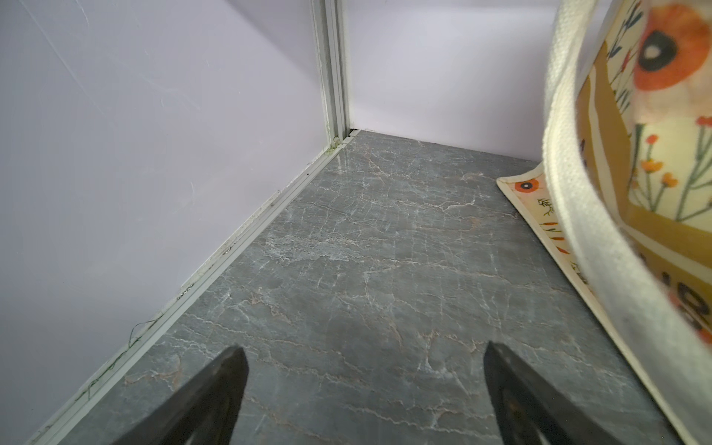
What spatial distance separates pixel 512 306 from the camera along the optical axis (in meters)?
0.212

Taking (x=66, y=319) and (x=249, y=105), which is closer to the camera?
(x=66, y=319)

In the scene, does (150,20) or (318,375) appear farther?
(150,20)

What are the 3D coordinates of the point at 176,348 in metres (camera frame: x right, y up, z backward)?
(-0.149, -0.098, -0.203)

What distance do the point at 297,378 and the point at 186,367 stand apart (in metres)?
0.088

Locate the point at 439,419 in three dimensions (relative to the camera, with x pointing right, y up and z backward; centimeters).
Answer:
(5.2, -12.1, -16.2)

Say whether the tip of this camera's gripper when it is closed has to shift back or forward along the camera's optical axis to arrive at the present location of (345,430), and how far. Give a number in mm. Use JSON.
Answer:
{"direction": "forward", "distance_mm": 67}

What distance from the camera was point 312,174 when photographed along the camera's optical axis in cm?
37.4

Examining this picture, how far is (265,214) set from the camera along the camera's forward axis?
36.5cm

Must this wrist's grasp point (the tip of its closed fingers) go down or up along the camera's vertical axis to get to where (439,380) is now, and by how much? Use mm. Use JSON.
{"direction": "down", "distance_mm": 56}

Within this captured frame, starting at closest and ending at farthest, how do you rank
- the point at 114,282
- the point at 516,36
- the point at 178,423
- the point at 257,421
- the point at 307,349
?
the point at 178,423 → the point at 257,421 → the point at 307,349 → the point at 114,282 → the point at 516,36

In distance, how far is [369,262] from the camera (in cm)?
25.2

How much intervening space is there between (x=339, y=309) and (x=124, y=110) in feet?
0.774

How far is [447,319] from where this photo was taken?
0.207 m

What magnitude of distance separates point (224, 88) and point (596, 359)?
1.340 ft

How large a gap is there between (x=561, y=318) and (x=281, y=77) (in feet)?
1.324

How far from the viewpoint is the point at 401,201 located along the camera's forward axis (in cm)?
31.6

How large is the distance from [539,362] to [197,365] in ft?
0.843

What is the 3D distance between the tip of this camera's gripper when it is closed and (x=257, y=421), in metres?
0.124

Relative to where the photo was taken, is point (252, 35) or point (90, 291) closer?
point (90, 291)

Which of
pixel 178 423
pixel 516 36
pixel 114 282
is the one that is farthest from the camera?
pixel 516 36

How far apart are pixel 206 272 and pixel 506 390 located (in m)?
0.312

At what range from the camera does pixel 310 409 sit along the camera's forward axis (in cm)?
16.9

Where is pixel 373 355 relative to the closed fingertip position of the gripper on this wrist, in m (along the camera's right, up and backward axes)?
(0.012, -0.046, -0.097)

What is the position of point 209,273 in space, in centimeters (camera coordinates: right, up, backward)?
(-16.9, -5.7, -28.1)

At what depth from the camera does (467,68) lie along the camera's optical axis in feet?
1.175

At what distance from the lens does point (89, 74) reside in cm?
18.1
